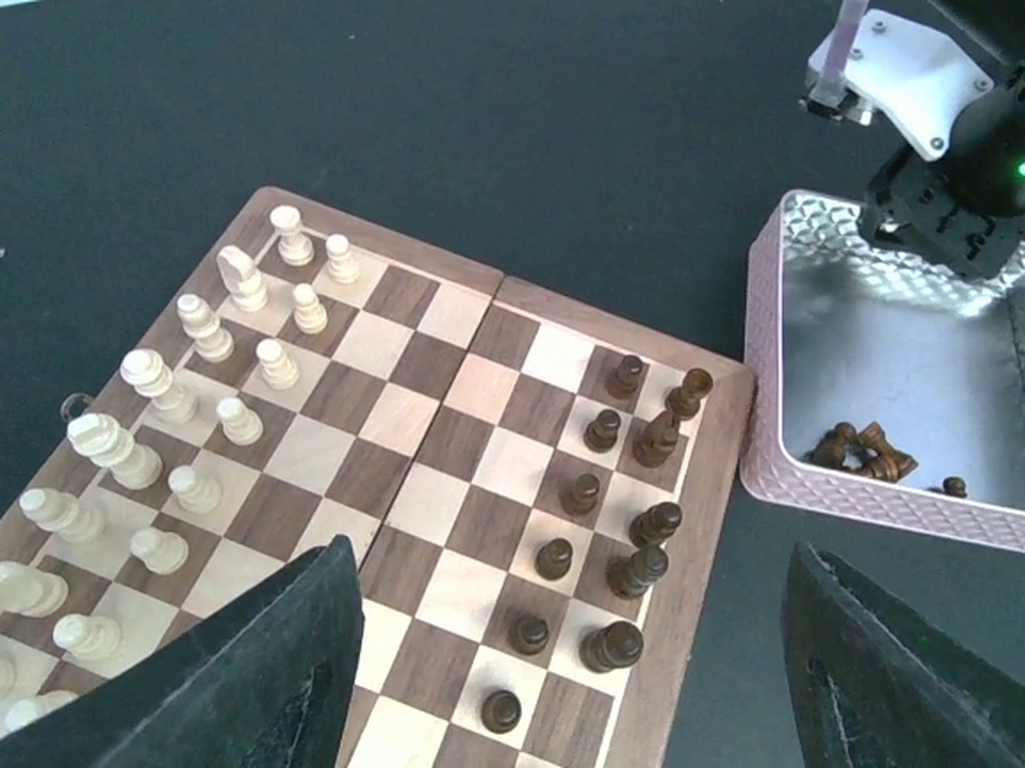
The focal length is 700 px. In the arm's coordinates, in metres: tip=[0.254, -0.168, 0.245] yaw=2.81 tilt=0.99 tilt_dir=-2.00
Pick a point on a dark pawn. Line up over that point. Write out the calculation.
Dark pawn: at (612, 648)
Where the gripper would land: (498, 694)
Offset right in the picture: about 0.037 m
Offset up in the picture: about 0.014 m
Picture right, in the arm's axes = (cos(yaw), sin(yaw)) = (cos(2.81), sin(2.81)) = (-0.946, 0.326)
Picture up, in the arm's axes = (-sin(yaw), cos(yaw)) = (-0.326, -0.946)
Move = offset right * picture right + offset up * picture up = 0.037 * (-0.946, 0.326) + 0.014 * (-0.326, -0.946) = (-0.040, -0.001) m
Goal = tip + move = (0.254, -0.168) + (-0.040, -0.001) = (0.214, -0.169) m
Length of the move = sqrt((-0.040)^2 + (-0.001)^2) = 0.040 m
Already lined up (within 0.02 m)? 0.040 >= 0.02, so no
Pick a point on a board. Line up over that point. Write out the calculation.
Board: at (422, 440)
Where the gripper would land: (498, 694)
Offset right in the picture: about -0.041 m
Offset up in the picture: about 0.106 m
Picture right, in the arm's axes = (cos(yaw), sin(yaw)) = (cos(2.81), sin(2.81)) = (-0.946, 0.326)
Picture up, in the arm's axes = (-sin(yaw), cos(yaw)) = (-0.326, -0.946)
Move = offset right * picture right + offset up * picture up = -0.041 * (-0.946, 0.326) + 0.106 * (-0.326, -0.946) = (0.004, -0.114) m
Goal = tip + move = (0.254, -0.168) + (0.004, -0.114) = (0.258, -0.282) m
Length of the move = sqrt(0.004^2 + (-0.114)^2) = 0.114 m
Already lined up (within 0.02 m)? 0.114 >= 0.02, so no
